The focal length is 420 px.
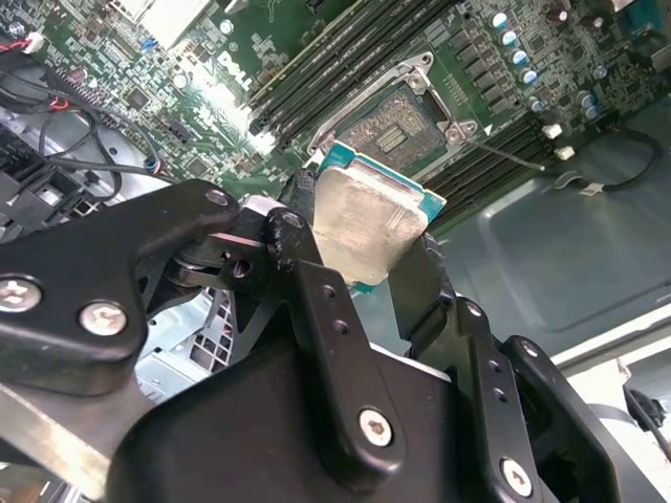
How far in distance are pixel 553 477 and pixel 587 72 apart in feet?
0.86

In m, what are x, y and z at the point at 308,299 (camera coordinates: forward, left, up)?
(0.082, 0.005, -0.010)

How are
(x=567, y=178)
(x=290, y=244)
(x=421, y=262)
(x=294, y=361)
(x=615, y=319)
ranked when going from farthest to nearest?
(x=567, y=178)
(x=615, y=319)
(x=421, y=262)
(x=290, y=244)
(x=294, y=361)

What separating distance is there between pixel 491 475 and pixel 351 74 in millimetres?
247

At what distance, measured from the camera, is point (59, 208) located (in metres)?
0.24

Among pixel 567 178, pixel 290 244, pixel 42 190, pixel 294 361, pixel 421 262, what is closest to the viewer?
pixel 294 361

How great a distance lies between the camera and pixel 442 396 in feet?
0.28

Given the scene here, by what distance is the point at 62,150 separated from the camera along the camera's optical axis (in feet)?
0.96

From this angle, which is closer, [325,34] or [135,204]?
[135,204]

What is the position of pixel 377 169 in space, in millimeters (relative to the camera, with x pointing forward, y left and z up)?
(139, -15, 27)

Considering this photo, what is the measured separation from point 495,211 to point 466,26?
0.13 meters

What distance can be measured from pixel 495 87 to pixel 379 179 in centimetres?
17.4

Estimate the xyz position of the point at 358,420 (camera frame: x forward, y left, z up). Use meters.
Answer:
(0.062, -0.004, -0.025)

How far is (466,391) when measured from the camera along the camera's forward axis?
0.09m

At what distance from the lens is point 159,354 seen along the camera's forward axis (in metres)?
0.30

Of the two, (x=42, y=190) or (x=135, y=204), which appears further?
(x=42, y=190)

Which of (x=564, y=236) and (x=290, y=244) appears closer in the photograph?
(x=290, y=244)

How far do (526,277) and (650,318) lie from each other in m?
0.08

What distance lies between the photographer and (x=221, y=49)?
0.26m

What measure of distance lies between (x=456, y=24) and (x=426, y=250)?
0.579 feet

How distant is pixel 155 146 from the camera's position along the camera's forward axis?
0.29 meters

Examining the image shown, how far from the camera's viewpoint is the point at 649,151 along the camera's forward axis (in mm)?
250

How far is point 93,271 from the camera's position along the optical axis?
6.7 cm
